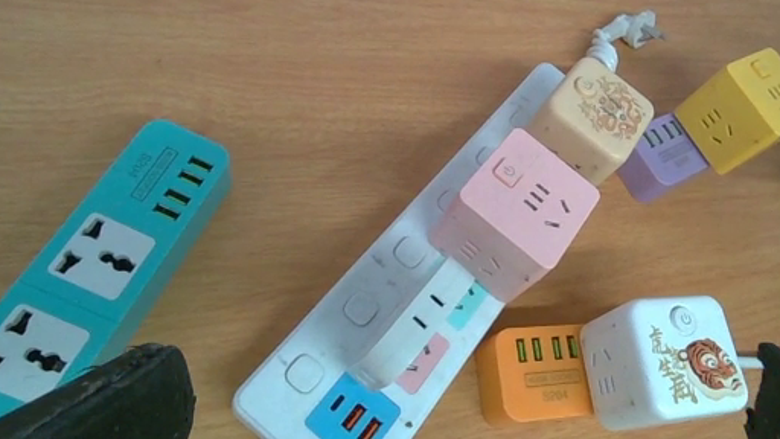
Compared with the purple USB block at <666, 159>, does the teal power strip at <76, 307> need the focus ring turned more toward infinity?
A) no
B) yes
A

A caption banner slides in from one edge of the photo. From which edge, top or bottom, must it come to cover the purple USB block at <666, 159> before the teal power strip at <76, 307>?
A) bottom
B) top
B

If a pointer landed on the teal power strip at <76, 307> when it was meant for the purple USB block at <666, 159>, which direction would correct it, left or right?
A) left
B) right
B

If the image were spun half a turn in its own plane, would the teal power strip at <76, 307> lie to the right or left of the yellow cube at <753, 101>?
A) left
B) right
B

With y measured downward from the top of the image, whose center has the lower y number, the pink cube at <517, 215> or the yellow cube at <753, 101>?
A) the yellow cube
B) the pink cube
A

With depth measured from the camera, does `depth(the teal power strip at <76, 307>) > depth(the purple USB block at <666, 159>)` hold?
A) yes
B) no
B

